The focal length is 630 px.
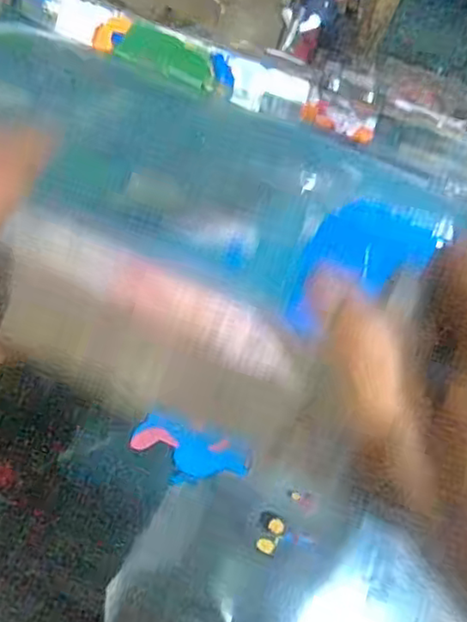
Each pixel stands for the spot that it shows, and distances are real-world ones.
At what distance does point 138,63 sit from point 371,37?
338 mm

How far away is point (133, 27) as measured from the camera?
0.581m

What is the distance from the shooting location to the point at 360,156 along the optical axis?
1.830 feet

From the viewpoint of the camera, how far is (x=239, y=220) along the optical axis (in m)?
0.390

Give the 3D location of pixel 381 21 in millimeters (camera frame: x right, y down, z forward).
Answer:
(174, -351, 772)

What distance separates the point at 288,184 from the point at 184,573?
300 millimetres

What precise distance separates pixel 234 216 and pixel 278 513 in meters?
0.227

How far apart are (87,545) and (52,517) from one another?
0.034 metres

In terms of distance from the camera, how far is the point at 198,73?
23.24 inches

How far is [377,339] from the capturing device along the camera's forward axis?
0.196 meters

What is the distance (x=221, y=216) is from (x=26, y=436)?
23.4 centimetres

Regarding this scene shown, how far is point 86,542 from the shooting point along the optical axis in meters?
0.486

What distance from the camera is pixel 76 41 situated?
59.5 cm

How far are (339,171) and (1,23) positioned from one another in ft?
1.145

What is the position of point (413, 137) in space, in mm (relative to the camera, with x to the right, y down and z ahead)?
(156, -156, 581)

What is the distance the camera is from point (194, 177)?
1.398 feet

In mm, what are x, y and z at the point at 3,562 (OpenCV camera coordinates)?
(-174, 187, 467)

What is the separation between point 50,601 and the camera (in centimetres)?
47.2
